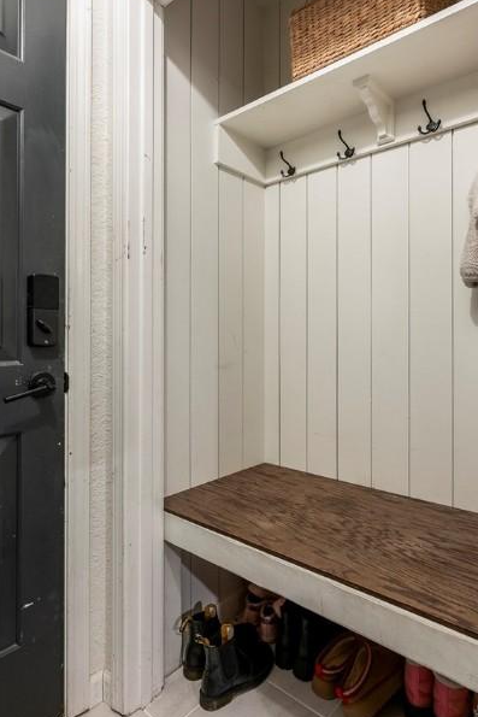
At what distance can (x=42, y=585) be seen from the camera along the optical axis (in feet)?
3.79

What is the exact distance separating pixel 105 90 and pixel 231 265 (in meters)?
0.64

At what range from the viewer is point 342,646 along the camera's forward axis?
132 centimetres

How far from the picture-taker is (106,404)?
124 cm

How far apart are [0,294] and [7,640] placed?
2.73ft

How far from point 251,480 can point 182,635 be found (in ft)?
1.66

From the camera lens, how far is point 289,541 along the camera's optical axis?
1061mm

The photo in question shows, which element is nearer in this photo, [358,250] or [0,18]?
[0,18]

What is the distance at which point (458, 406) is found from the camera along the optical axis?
3.93ft

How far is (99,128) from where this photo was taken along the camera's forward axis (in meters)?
1.19

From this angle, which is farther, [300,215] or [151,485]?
[300,215]

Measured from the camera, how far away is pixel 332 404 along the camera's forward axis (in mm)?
1488

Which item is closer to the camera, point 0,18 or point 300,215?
point 0,18

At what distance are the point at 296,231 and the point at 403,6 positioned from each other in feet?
2.35

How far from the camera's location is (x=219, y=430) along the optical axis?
1502 millimetres

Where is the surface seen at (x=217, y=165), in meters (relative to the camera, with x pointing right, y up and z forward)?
(-0.07, 0.68, 1.46)

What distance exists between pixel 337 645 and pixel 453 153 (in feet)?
4.93

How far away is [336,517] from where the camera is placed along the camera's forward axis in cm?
118

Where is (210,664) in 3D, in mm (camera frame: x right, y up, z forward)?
(-77, -852, 1245)

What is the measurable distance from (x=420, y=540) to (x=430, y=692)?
1.37 ft

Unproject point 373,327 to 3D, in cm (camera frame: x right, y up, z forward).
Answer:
(44, 10, 137)
